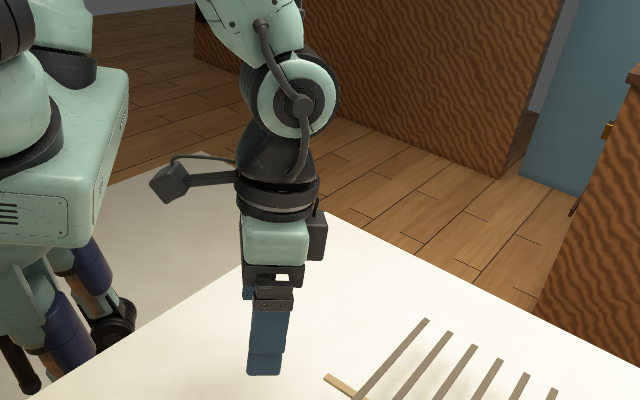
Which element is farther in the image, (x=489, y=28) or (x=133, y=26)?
(x=133, y=26)

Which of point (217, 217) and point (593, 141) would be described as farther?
point (593, 141)

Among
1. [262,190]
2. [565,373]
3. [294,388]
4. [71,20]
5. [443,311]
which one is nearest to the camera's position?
[262,190]

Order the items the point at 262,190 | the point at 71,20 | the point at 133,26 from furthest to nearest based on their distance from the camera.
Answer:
1. the point at 133,26
2. the point at 71,20
3. the point at 262,190

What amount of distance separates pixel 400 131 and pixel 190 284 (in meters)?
1.639

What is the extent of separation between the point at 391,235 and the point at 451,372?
1.687m

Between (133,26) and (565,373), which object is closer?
(565,373)

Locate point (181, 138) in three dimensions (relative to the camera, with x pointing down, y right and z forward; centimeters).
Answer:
(-29.6, -66.7, 275.2)

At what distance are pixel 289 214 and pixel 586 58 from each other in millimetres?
2514

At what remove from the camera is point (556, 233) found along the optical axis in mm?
2468

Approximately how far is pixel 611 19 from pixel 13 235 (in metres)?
2.535

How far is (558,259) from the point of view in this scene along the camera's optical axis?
176.7 centimetres

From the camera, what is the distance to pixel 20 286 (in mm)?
755

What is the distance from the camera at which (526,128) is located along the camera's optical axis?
3521 mm

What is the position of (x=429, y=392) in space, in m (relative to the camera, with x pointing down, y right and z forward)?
(0.208, 0.118, 0.616)

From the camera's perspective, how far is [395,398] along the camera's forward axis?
0.554m

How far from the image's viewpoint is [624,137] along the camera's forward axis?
1538 mm

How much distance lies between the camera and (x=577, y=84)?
261.2 cm

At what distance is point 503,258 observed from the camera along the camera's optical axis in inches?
88.33

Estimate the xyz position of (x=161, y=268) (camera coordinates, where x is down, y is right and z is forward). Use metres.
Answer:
(0.223, -0.517, 1.863)

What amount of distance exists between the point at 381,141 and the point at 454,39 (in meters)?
0.640

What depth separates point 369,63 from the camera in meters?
3.034

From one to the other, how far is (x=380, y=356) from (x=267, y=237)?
285 millimetres
